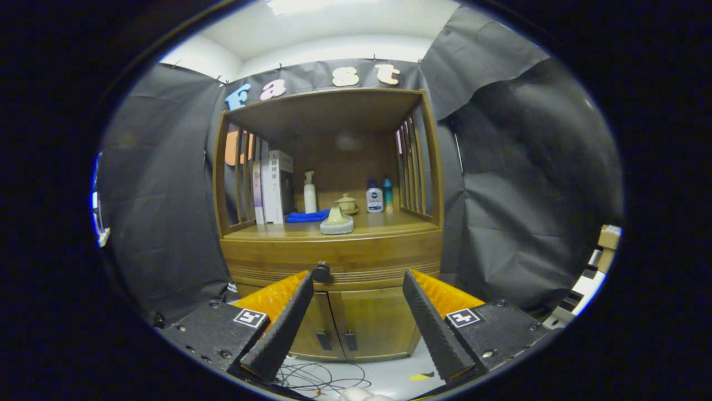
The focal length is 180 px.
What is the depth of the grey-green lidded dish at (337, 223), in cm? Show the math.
Physical size ≈ 6.4 cm
Edges: (327, 217), (351, 232)
Apparent size = √((351 - 327)² + (232 - 217)²) = 28 px
Distance from the camera = focal length · physical size / apparent size = 180 · 6.4 / 28 = 41.1 cm
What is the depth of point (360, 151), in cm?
69.8
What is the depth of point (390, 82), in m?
0.971
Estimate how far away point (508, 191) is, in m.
0.629
